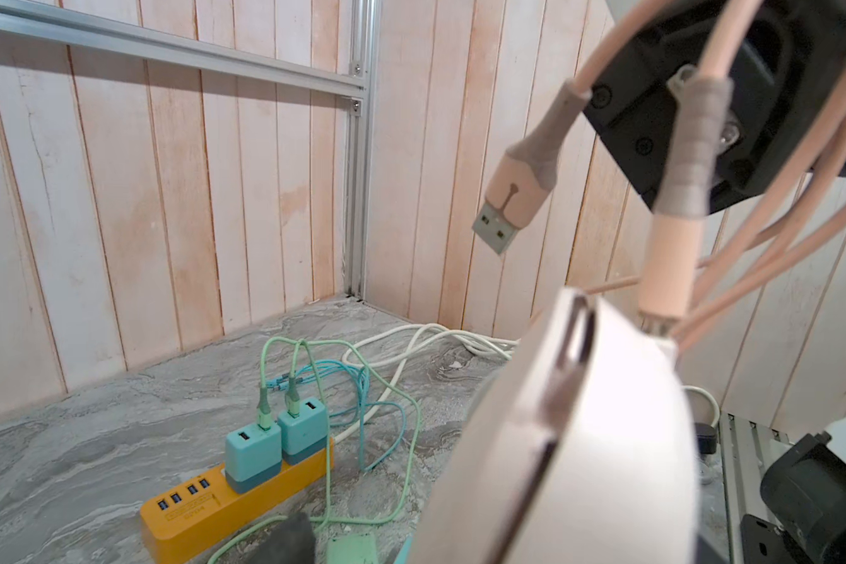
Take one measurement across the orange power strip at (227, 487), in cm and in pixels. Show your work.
True size ≈ 5.6 cm
Edge pixels: (215, 466), (249, 522)
Size in the image = sqrt((249 - 215)^2 + (522 - 466)^2) = 66 px
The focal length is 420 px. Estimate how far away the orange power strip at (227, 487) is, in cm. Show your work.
Depth = focal length * true size / size in the image = 420 * 5.6 / 66 = 35.6 cm
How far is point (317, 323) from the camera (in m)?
0.717
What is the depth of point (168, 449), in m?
0.433
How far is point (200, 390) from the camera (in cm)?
52.2
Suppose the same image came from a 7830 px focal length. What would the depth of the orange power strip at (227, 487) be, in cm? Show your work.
Depth = focal length * true size / size in the image = 7830 * 5.6 / 66 = 664.4 cm
